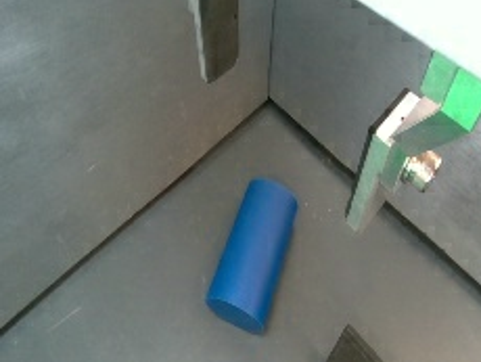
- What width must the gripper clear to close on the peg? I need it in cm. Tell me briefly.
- 5.1 cm wide.
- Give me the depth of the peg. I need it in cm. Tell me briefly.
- That's 27.9 cm.
